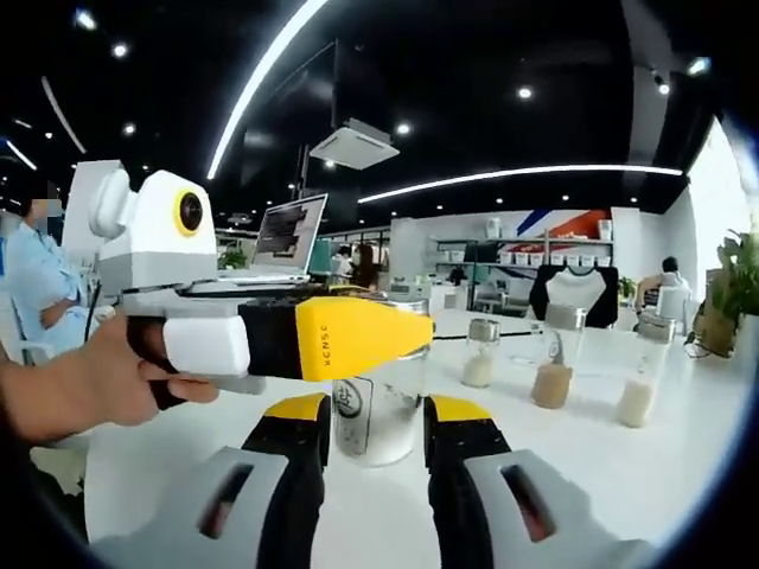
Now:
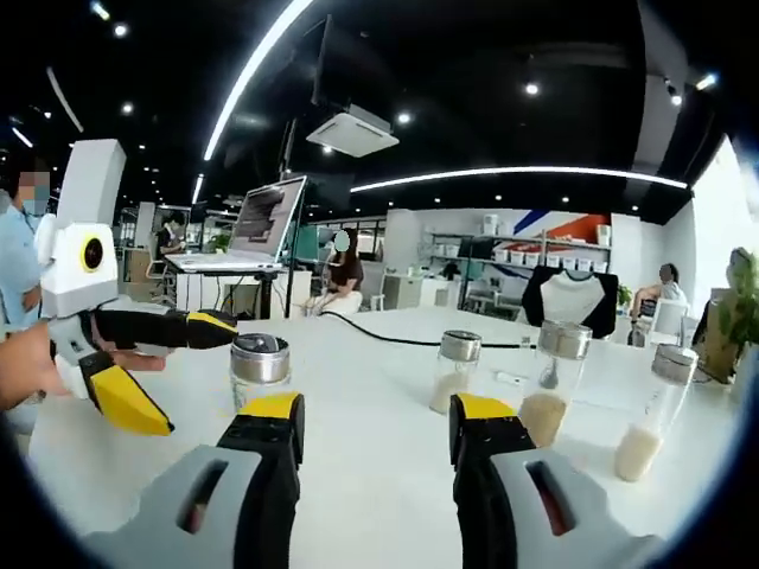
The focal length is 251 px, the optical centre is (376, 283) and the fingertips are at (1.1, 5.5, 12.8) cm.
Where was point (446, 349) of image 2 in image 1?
[471, 332]
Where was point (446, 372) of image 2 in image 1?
[472, 355]
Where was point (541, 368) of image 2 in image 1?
[549, 344]
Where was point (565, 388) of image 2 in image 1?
[569, 360]
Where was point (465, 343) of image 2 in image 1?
[487, 326]
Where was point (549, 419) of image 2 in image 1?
[560, 380]
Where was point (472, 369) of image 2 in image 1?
[494, 349]
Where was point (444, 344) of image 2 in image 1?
[469, 330]
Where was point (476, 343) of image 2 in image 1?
[497, 327]
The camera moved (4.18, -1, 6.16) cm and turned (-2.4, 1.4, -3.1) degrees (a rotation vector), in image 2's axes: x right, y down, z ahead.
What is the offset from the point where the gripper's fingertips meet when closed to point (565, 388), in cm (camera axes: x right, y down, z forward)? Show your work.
Match in image 1: (569, 360)
Lens distortion: too large to triangulate
Depth by eye: about 15.8 cm
Right of the camera: about 16.4 cm
Down from the camera: about 9.1 cm
From the fingertips = (right, down, depth) - fingertips = (16.4, 9.1, 15.8) - (1.1, 5.5, 12.8) = (15.3, 3.6, 3.0) cm
Is that point where the fingertips would close? no
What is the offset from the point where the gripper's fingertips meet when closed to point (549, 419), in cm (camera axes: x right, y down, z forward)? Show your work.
Match in image 1: (560, 380)
Lens distortion: too large to triangulate
Depth by eye: about 16.1 cm
Right of the camera: about 15.6 cm
Down from the camera: about 12.2 cm
From the fingertips = (right, down, depth) - fingertips = (15.6, 12.2, 16.1) - (1.1, 5.5, 12.8) = (14.5, 6.7, 3.3) cm
Is that point where the fingertips would close? no
